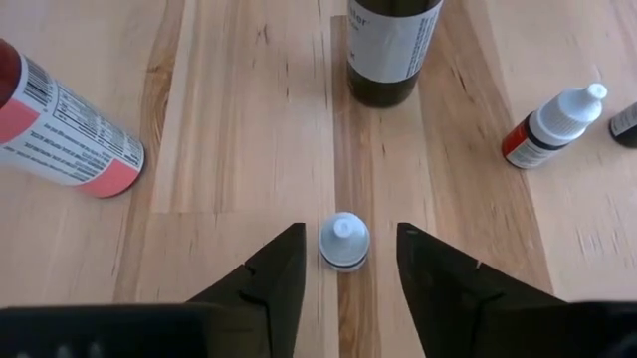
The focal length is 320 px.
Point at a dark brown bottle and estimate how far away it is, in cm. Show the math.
Location: (391, 50)
Edge pixels: (347, 54), (425, 54)
Size in the image = 425 - 347 = 78 px
Actual size: about 3.2 cm
Distance from the camera = focal length * actual size / size in the image = 320 * 3.2 / 78 = 13.1 cm
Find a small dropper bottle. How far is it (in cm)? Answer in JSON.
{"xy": [552, 125], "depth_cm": 11.7}
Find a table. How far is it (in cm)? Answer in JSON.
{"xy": [249, 149], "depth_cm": 15.9}
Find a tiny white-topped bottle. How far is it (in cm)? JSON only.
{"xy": [342, 242], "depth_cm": 9.7}
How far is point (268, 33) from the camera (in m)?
0.182
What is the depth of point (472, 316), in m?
0.061
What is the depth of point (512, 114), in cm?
15.6
